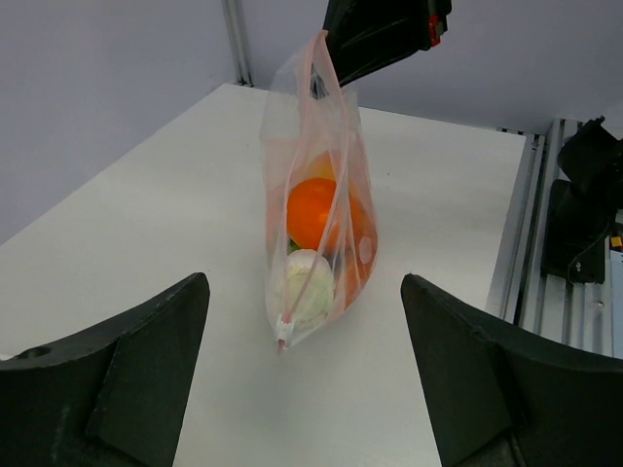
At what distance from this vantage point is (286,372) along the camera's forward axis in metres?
0.42

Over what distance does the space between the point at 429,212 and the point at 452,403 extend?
20.01 inches

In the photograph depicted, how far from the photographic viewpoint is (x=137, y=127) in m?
0.76

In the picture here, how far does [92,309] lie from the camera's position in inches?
19.57

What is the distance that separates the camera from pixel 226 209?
62.0 centimetres

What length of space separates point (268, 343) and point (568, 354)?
401 millimetres

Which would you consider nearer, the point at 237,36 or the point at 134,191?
the point at 134,191

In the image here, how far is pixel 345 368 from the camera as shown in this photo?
42.0 cm

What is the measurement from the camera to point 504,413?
0.244ft

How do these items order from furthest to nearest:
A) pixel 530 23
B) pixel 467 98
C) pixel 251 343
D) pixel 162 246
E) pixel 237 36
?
1. pixel 237 36
2. pixel 467 98
3. pixel 530 23
4. pixel 162 246
5. pixel 251 343

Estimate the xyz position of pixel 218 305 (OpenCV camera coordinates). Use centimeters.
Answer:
(-12.2, 8.8, 49.1)

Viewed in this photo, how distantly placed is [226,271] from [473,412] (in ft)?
1.54

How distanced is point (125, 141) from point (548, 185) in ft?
2.54

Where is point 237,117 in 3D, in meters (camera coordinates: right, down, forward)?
(-0.167, -0.263, 0.831)

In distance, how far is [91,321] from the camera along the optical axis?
1.592 ft

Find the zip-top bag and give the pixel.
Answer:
(316, 229)

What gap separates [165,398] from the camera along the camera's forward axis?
0.344ft

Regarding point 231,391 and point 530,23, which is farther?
point 530,23
